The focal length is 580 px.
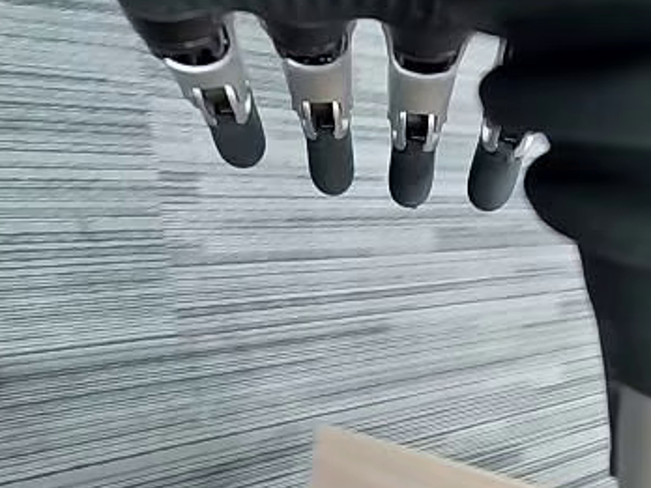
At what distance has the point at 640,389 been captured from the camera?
0.062 meters

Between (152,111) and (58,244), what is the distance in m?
0.169

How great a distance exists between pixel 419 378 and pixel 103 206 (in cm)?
41.6

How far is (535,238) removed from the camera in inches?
33.89

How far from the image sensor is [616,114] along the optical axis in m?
0.052

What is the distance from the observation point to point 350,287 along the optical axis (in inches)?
28.13

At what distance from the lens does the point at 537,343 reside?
82.9cm

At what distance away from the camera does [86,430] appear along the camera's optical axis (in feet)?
1.846

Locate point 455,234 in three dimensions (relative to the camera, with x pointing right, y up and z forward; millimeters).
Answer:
(178, 12, 798)

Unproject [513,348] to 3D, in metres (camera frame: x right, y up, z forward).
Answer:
(0.270, -0.149, 0.808)

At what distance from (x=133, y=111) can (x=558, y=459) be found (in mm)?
720

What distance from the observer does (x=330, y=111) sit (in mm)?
165

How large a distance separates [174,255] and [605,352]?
0.598 m

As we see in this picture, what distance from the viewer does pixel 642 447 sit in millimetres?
65

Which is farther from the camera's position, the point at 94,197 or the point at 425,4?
the point at 94,197

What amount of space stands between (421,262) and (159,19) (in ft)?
2.250

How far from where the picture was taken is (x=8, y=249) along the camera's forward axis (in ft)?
1.878

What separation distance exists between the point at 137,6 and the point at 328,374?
0.614 metres

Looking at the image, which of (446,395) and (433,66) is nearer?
(433,66)

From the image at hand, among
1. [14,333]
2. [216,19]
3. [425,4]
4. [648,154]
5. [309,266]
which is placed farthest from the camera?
[309,266]

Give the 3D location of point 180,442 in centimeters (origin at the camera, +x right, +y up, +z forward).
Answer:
(-15.0, -20.5, 59.5)

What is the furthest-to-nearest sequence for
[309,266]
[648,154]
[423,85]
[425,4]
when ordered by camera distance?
[309,266]
[423,85]
[425,4]
[648,154]

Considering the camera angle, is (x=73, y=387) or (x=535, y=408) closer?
(x=73, y=387)
